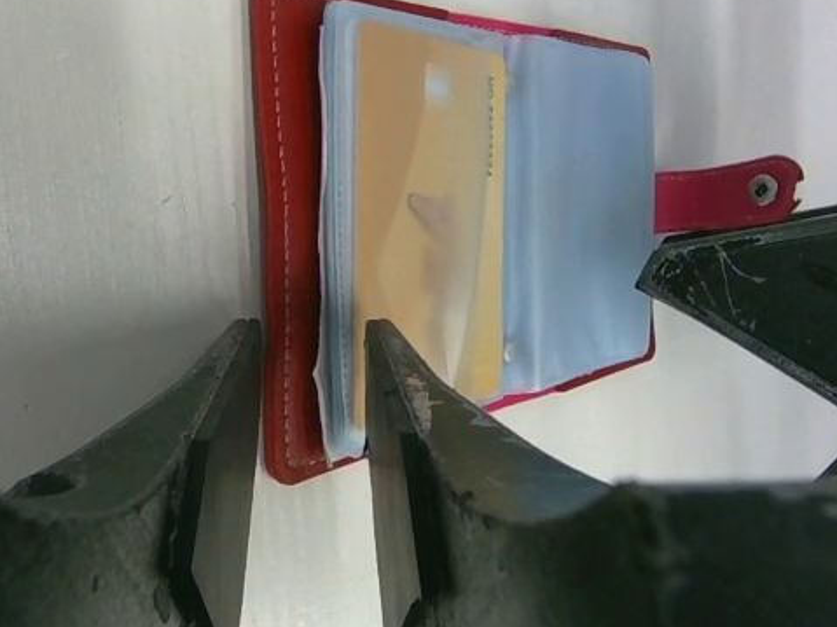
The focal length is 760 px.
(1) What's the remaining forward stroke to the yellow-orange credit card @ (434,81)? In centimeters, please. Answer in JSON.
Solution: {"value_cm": 5.5}
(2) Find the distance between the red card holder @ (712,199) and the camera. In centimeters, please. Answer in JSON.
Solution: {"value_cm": 23.0}
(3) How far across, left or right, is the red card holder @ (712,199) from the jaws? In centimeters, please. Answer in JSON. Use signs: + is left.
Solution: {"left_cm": -12.3}
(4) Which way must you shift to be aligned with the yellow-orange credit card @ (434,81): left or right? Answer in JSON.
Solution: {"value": "right"}
